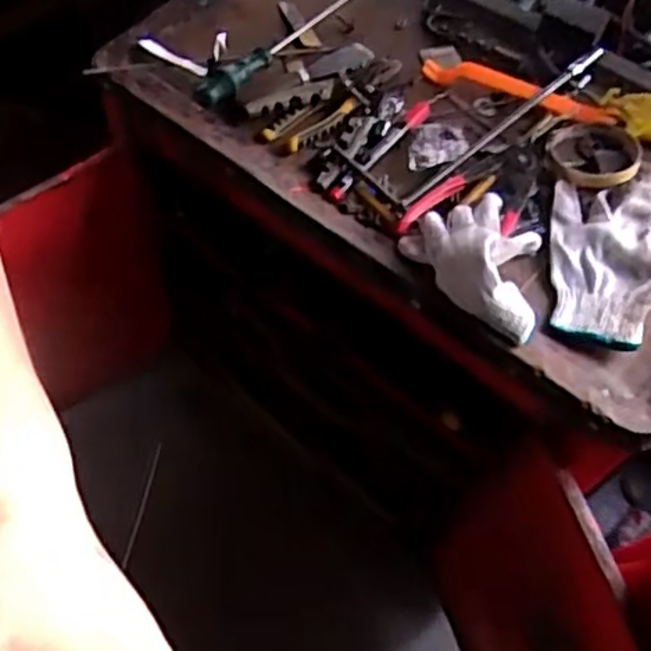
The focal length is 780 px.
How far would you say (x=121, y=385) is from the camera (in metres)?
1.236

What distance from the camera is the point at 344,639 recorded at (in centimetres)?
132.7

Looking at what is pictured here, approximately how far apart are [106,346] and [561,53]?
0.764m

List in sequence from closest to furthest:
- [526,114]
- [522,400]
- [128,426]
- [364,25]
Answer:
[522,400] → [526,114] → [364,25] → [128,426]

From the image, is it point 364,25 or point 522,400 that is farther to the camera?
point 364,25

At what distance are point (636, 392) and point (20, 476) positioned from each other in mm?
528

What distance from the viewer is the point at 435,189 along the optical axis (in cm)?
73.2

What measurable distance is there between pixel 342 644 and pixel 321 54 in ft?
3.092

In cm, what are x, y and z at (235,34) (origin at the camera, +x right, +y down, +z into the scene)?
(-10.3, -33.5, 86.8)

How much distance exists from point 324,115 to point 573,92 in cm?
26.4

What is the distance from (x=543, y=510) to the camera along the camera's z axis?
91.2cm

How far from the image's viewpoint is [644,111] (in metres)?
0.813

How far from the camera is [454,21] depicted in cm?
89.4

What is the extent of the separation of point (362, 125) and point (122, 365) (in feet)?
2.026

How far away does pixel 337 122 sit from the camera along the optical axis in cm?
78.9

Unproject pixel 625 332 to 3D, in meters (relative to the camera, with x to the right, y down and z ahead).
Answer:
(0.248, 0.003, 0.688)

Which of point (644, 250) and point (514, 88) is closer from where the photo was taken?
point (644, 250)

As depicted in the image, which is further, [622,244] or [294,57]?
[294,57]

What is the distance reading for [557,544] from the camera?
2.983 feet

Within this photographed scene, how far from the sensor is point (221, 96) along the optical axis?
78.2 cm

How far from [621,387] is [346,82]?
1.312 ft

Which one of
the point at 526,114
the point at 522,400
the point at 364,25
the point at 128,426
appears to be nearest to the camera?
the point at 522,400

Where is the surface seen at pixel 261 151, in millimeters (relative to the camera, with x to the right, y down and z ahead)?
(-65, -176, 778)
